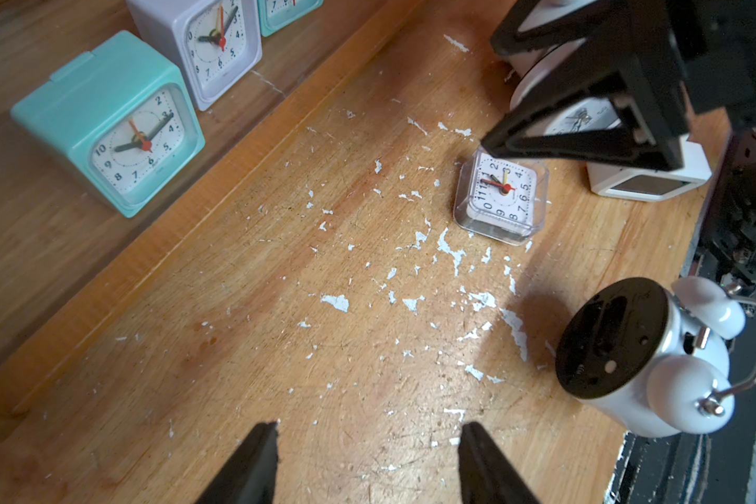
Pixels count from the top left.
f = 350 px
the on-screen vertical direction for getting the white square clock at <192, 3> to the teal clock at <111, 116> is down
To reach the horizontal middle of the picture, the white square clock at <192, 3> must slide right.
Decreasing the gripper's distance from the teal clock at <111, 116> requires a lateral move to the left.
